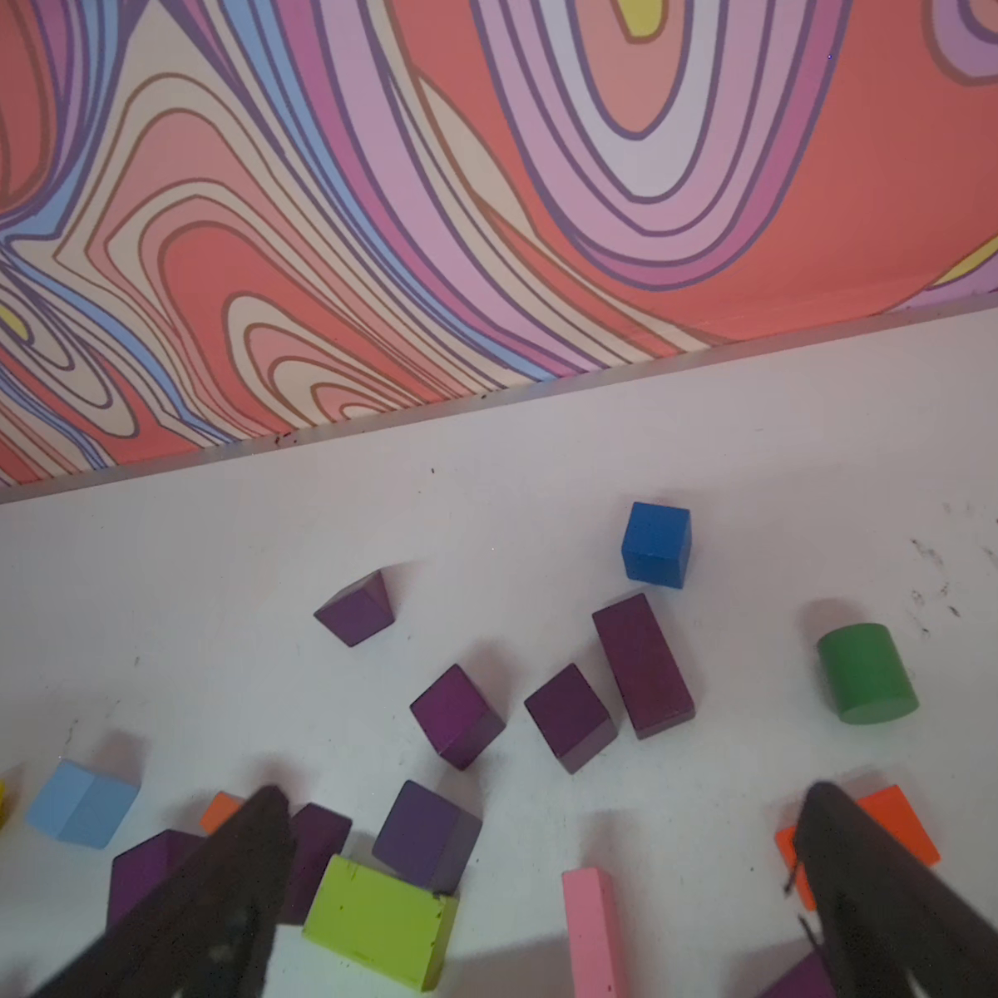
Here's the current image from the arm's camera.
Leave the rightmost of the two items and take the other. Which one gets taken, the lime block at (x=377, y=916) or the pink slab at (x=589, y=925)?
the lime block

Would it be false to say the lime block at (x=377, y=916) is to the right of the pink slab at (x=589, y=925) from the camera's view?
yes

